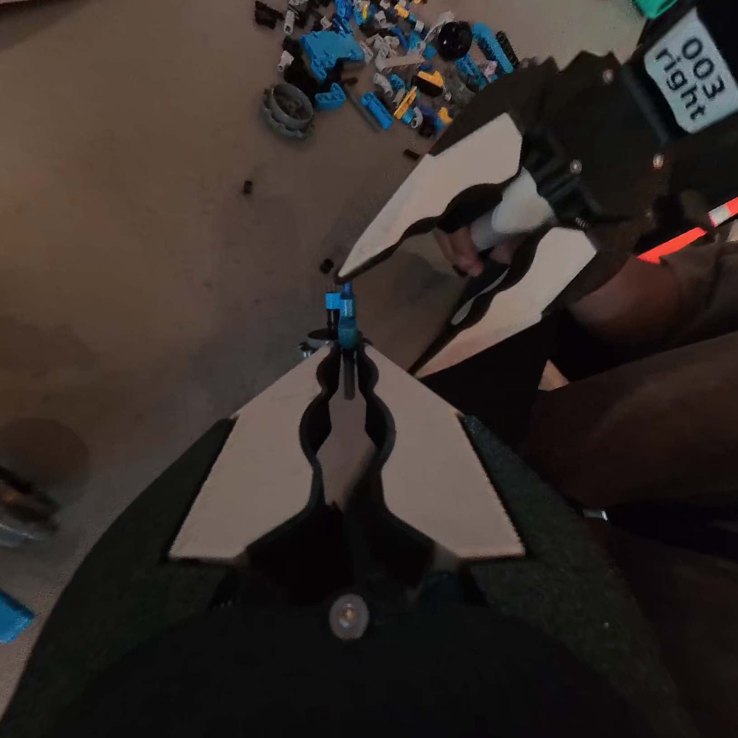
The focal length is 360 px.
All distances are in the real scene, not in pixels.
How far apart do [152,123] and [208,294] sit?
0.11 m

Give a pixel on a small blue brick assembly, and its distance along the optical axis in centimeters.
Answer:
(345, 310), 13.9 centimeters

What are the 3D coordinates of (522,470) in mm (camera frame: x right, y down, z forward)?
(33, 23, 81)

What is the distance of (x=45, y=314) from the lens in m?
0.16

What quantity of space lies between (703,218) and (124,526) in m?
1.24

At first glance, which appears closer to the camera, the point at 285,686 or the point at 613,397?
the point at 285,686

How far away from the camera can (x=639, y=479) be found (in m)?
0.27

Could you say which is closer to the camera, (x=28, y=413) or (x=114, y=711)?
(x=114, y=711)

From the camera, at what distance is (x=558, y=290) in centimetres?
17.0

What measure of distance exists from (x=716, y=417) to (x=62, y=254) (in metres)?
0.41

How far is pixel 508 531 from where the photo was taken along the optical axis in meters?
0.07

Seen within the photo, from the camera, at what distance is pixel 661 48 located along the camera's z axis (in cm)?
15.7

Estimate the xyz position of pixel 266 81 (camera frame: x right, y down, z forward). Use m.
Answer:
(-0.076, -0.210, 0.270)

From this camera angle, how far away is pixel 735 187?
1.01 meters

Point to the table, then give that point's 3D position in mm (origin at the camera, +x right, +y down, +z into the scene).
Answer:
(108, 229), at (-137, -72, 186)

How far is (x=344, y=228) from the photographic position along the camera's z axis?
0.895 feet

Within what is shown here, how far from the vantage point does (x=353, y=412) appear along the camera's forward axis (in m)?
0.23

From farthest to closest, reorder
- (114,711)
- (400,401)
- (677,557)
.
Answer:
(677,557)
(400,401)
(114,711)

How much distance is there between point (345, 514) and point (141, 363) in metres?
0.14
